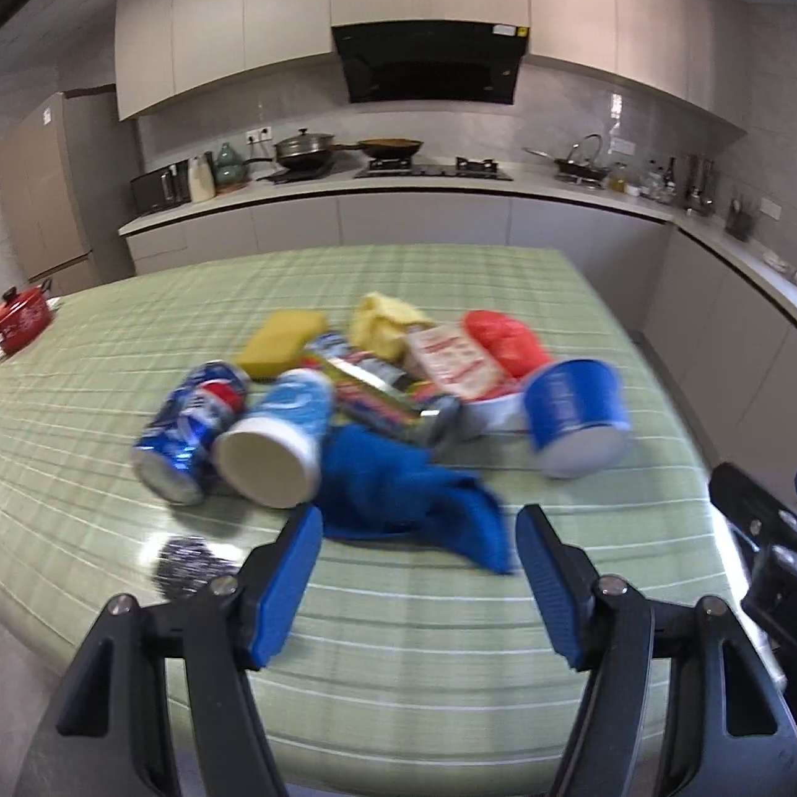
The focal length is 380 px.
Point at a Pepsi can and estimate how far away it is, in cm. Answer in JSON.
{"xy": [171, 454], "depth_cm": 21.2}
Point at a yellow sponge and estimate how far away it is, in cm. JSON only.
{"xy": [278, 342], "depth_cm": 35.0}
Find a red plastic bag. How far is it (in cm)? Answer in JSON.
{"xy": [509, 339], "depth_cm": 30.7}
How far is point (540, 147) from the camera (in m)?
1.625
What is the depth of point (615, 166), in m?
1.564
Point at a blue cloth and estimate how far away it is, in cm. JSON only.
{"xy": [381, 490], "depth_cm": 21.6}
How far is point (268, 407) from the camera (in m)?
0.228
